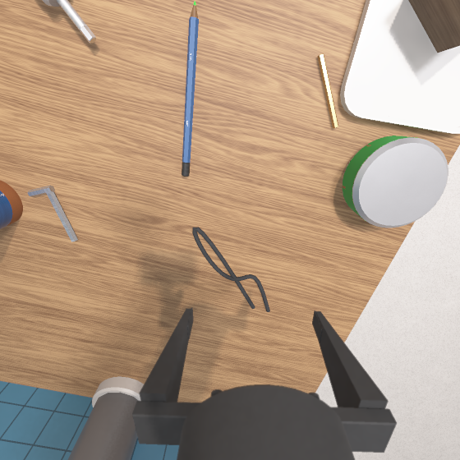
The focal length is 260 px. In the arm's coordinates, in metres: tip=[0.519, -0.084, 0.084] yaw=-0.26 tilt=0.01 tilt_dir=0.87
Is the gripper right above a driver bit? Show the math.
Driver bit: pixel (328, 90)
Where the gripper would land: (245, 226)
Gap right in the image ≈ 0.071 m
Gap up in the image ≈ 0.136 m
Image right, in the arm's axes = (cos(yaw), sin(yaw)) = (cos(-0.26), sin(-0.26)) = (0.966, -0.257)
Image up, in the arm's axes = (-sin(yaw), cos(yaw)) = (0.257, 0.966)
Move = gap right × image right + gap up × image up = 0.071 × (0.966, -0.257) + 0.136 × (0.257, 0.966) = (0.104, 0.113) m
Target = tip + move = (0.519, -0.084) + (0.104, 0.113) = (0.623, 0.029) m
Distance to move = √(0.104² + 0.113²) = 0.154 m
Lined up (within 0.02 m)? 0.154 ≥ 0.02, so no
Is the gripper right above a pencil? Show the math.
Pencil: pixel (190, 89)
Where the gripper would land: (245, 226)
Gap right in the image ≈ -0.054 m
Gap up in the image ≈ 0.137 m
Image right, in the arm's axes = (cos(yaw), sin(yaw)) = (cos(-0.26), sin(-0.26)) = (0.966, -0.257)
Image up, in the arm's axes = (-sin(yaw), cos(yaw)) = (0.257, 0.966)
Move = gap right × image right + gap up × image up = -0.054 × (0.966, -0.257) + 0.137 × (0.257, 0.966) = (-0.017, 0.146) m
Target = tip + move = (0.519, -0.084) + (-0.017, 0.146) = (0.502, 0.062) m
Distance to move = √((-0.017)² + 0.146²) = 0.147 m
Lined up (within 0.02 m)? 0.147 ≥ 0.02, so no
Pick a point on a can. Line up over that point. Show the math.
Can: pixel (395, 180)
Where the gripper would land: (245, 226)
Gap right in the image ≈ 0.134 m
Gap up in the image ≈ 0.061 m
Image right, in the arm's axes = (cos(yaw), sin(yaw)) = (cos(-0.26), sin(-0.26)) = (0.966, -0.257)
Image up, in the arm's axes = (-sin(yaw), cos(yaw)) = (0.257, 0.966)
Move = gap right × image right + gap up × image up = 0.134 × (0.966, -0.257) + 0.061 × (0.257, 0.966) = (0.145, 0.024) m
Target = tip + move = (0.519, -0.084) + (0.145, 0.024) = (0.664, -0.060) m
Distance to move = √(0.145² + 0.024²) = 0.147 m
Lined up already (within 0.02 m)? 0.147 ≥ 0.02, so no
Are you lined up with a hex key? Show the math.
Hex key: pixel (57, 208)
Where the gripper would land: (245, 226)
Gap right in the image ≈ -0.207 m
Gap up in the image ≈ 0.021 m
Image right, in the arm's axes = (cos(yaw), sin(yaw)) = (cos(-0.26), sin(-0.26)) = (0.966, -0.257)
Image up, in the arm's axes = (-sin(yaw), cos(yaw)) = (0.257, 0.966)
Move = gap right × image right + gap up × image up = -0.207 × (0.966, -0.257) + 0.021 × (0.257, 0.966) = (-0.195, 0.073) m
Target = tip + move = (0.519, -0.084) + (-0.195, 0.073) = (0.324, -0.011) m
Distance to move = √((-0.195)² + 0.073²) = 0.208 m
Lined up (within 0.02 m)? 0.208 ≥ 0.02, so no
